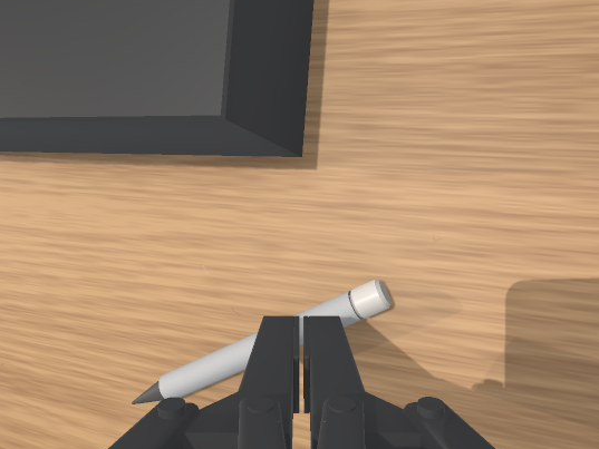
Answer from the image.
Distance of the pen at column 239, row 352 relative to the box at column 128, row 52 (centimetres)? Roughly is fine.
9 centimetres
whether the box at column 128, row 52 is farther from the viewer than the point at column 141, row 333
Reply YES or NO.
NO
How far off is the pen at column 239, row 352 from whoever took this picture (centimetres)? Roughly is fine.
16 centimetres
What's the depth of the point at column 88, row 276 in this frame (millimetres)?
190 millimetres
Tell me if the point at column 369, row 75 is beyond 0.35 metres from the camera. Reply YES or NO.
NO
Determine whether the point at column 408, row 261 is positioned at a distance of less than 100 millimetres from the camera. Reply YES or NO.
NO
